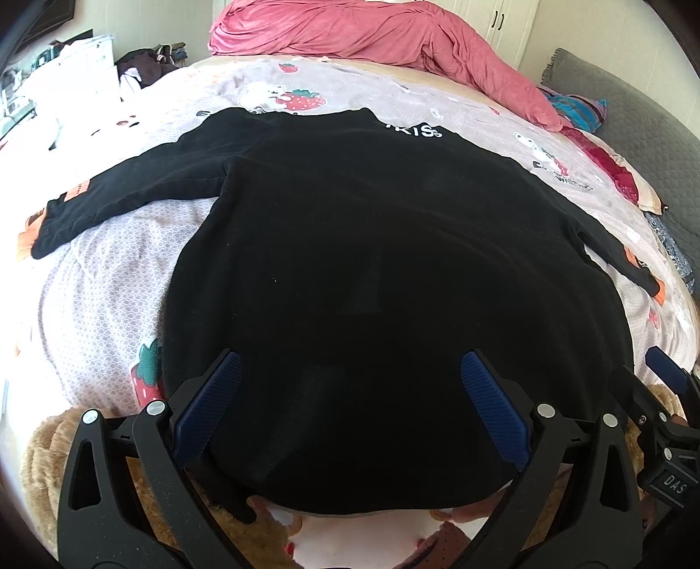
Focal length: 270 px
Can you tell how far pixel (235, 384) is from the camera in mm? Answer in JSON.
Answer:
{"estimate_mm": 102}
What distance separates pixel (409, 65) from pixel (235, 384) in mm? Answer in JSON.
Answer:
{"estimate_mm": 1363}
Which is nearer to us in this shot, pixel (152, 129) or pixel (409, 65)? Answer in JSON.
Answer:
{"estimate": "pixel (152, 129)"}
